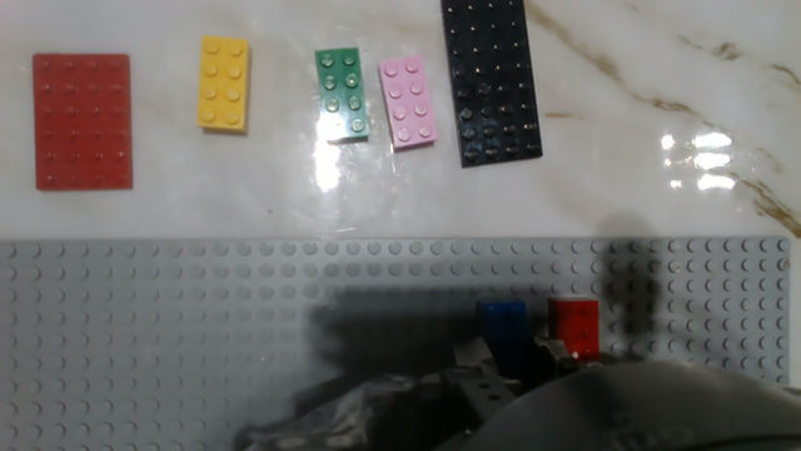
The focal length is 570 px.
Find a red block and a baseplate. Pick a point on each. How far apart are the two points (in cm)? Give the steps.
Red block: pixel (81, 82), depth ≈ 20.1 cm
Baseplate: pixel (173, 338), depth ≈ 20.6 cm
Difference across the image ≈ 9.7 cm
Depth difference = 20.6 − 20.1 = 0.5 cm
Total distance = √(difference across the image² + depth difference²) = √(9.7² + 0.5²) = 9.7 cm
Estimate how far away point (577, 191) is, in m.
0.225
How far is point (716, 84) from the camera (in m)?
0.233
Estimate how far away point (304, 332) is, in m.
0.212
